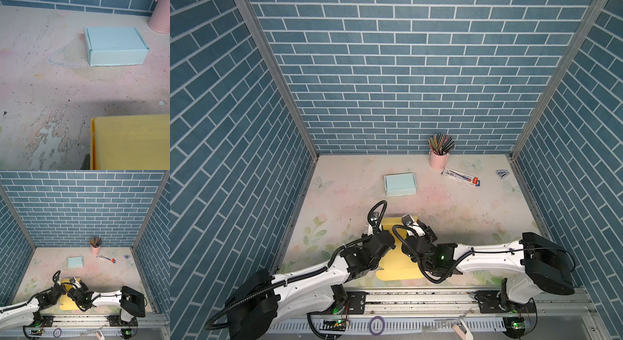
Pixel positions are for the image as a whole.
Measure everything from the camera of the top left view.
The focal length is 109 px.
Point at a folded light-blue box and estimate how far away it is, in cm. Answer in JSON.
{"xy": [116, 46], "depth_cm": 27.5}
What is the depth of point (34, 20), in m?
0.39
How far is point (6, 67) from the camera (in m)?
0.27
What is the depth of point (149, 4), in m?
0.47
